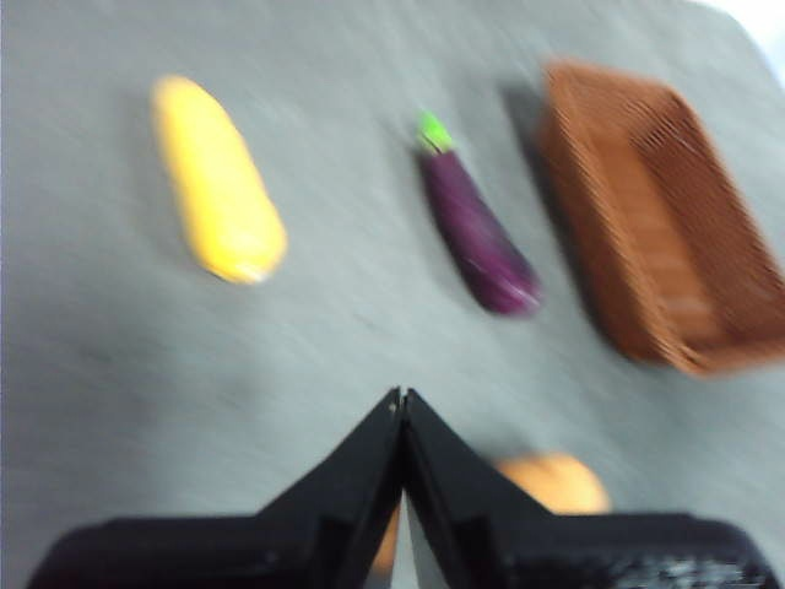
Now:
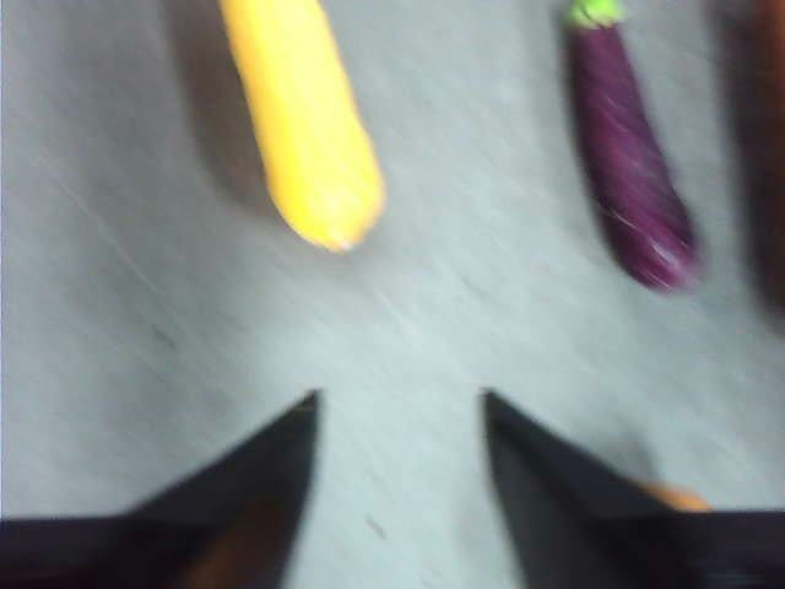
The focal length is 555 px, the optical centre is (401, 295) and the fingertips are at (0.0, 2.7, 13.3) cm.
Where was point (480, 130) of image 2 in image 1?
[362, 218]
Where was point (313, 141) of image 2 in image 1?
[227, 200]
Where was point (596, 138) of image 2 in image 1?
[450, 219]
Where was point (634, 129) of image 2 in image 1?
[475, 209]
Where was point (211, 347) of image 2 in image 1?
[139, 364]
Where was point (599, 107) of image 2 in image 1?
[448, 198]
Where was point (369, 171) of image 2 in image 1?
[272, 224]
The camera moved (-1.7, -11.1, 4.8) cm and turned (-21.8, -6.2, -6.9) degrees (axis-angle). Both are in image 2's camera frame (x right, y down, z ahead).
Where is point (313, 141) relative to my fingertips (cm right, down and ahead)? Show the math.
Same point in image 1: (227, 200)
Lens distortion: small
Without the rotation = (227, 200) rotated by (21.8, 6.2, 6.9) degrees = (297, -59)
Parallax in y = -59 - 141 = -200 px
Pixels from centre = -59 - 295 = -354 px
Depth = (focal length * move down - pixels from centre * move ahead) / parallax = (555 * (-11.1) - (-354) * 4.8) / (-200) = (-6160.5 - (-1699.2)) / (-200) = -4461.3 / (-200) = 22.3 cm
Right of the camera = (x - centre x) * depth / focal length = (313 - 401) * 22.3 / 555 = -3.5 cm
Down from the camera = (y - centre y) * depth / focal length = (141 - 295) * 22.3 / 555 = -6.2 cm
Offset = (right, down, depth) - fingertips = (-3.5, -6.2, 22.3) - (0.0, 2.7, 13.3) = (-3.5, -8.9, 9.0) cm
Between the fingers? no
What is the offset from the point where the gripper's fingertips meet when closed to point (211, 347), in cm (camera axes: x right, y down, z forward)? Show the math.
Same point in image 1: (139, 364)
Lens distortion: small
Without the rotation = (139, 364) rotated by (21.8, 6.2, 6.9) degrees = (208, 122)
Parallax in y = 122 - 347 = -225 px
Pixels from centre = 122 - 295 = -173 px
Depth = (focal length * move down - pixels from centre * move ahead) / parallax = (555 * (-11.1) - (-173) * 4.8) / (-225) = (-6160.5 - (-830.4)) / (-225) = -5330.1 / (-225) = 23.7 cm
Right of the camera = (x - centre x) * depth / focal length = (211 - 401) * 23.7 / 555 = -8.1 cm
Down from the camera = (y - centre y) * depth / focal length = (347 - 295) * 23.7 / 555 = 2.2 cm
Offset = (right, down, depth) - fingertips = (-8.1, 2.2, 23.7) - (0.0, 2.7, 13.3) = (-8.1, -0.5, 10.4) cm
Between the fingers? no
